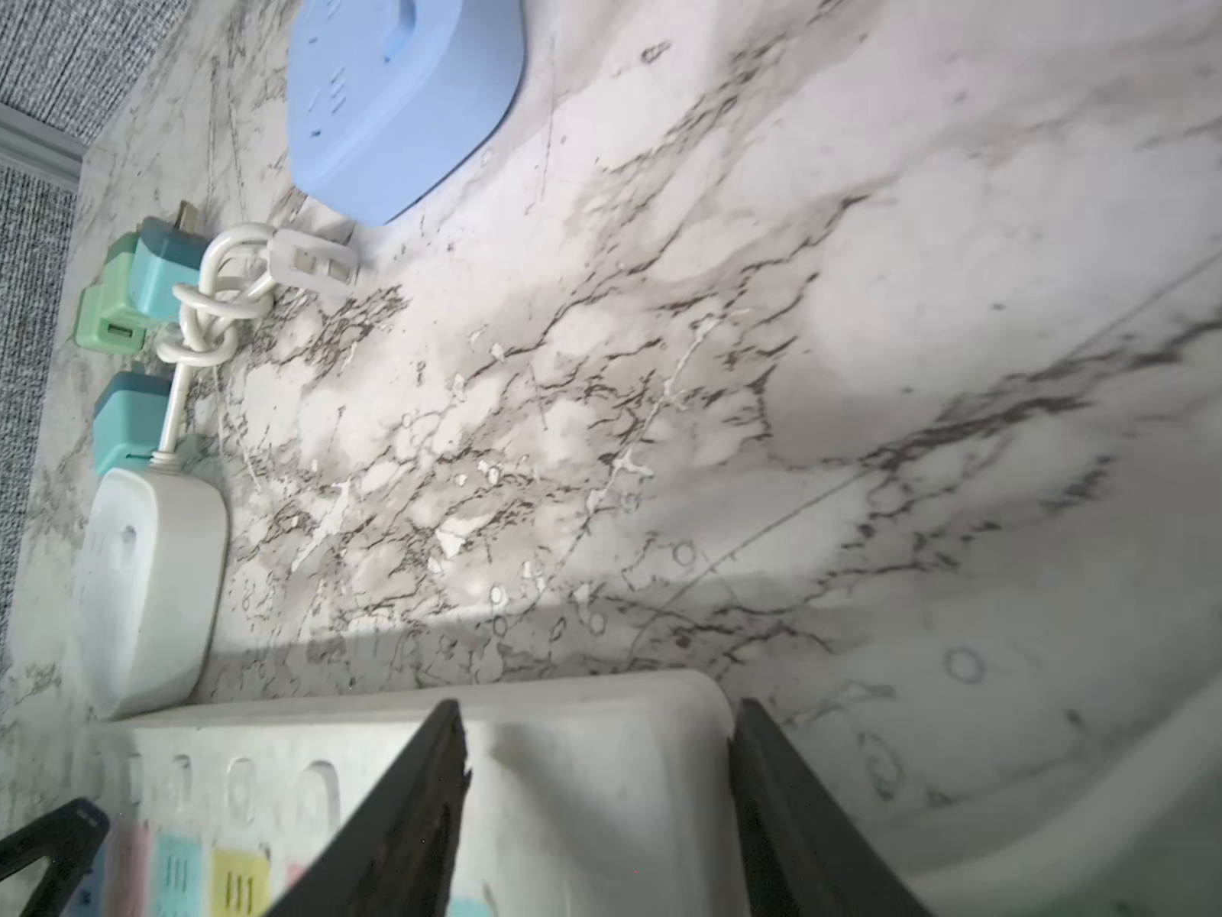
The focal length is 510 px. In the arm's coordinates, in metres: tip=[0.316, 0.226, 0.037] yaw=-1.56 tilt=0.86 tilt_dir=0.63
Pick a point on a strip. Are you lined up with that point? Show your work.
Strip: at (586, 738)
Where the gripper would land if it went straight down: (606, 737)
Gap right in the image ≈ 0.002 m
Gap up in the image ≈ 0.002 m
Image right, in the arm's axes = (cos(yaw), sin(yaw)) = (cos(-1.56), sin(-1.56)) = (0.011, -1.000)
Image up, in the arm's axes = (-sin(yaw), cos(yaw)) = (1.000, 0.011)
Move = gap right × image right + gap up × image up = 0.002 × (0.011, -1.000) + 0.002 × (1.000, 0.011) = (0.002, -0.002) m
New position = tip + move = (0.316, 0.226) + (0.002, -0.002) = (0.318, 0.224) m
Length of the move = √(0.002² + (-0.002)²) = 0.003 m
Lined up (within 0.02 m)? 0.003 < 0.02, so yes
